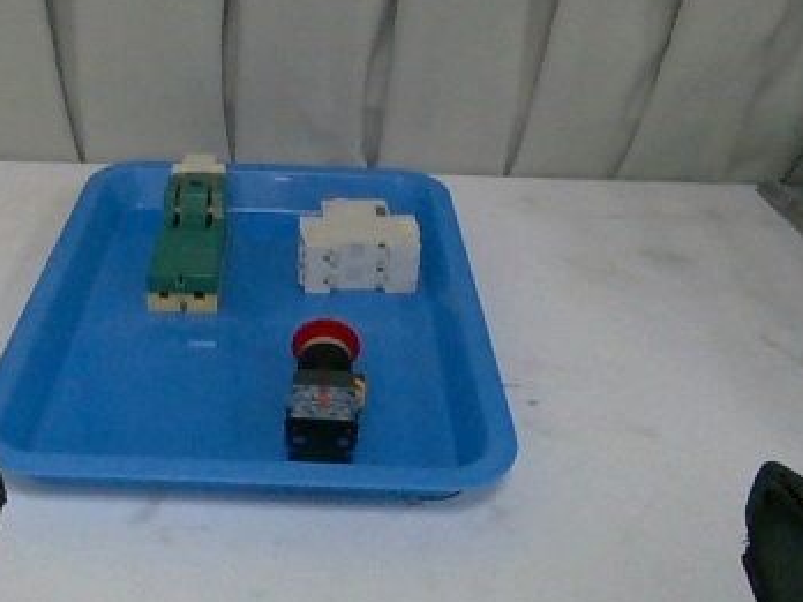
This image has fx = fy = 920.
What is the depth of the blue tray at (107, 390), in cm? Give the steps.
Real size ≈ 26.1 cm
Opposite edges: (21, 318), (487, 337)
Size in the image = √((487 - 21)² + (337 - 318)²) = 466 px
Distance from the camera = focal length × real size / size in the image = 920 × 26.1 / 466 = 51.5 cm
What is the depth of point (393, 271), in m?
0.600
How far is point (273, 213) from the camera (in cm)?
69.6
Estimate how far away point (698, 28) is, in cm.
65.8
